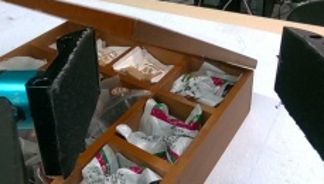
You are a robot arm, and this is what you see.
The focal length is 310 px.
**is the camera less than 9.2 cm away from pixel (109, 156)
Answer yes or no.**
no

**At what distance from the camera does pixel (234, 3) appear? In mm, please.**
Approximately 1796 mm.

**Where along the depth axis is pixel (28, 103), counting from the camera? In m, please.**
Maybe 0.08 m.

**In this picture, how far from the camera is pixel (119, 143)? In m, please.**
Close to 0.23 m.

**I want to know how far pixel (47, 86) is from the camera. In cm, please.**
The depth is 8 cm.

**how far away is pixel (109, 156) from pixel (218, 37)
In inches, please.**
Roughly 11 in.

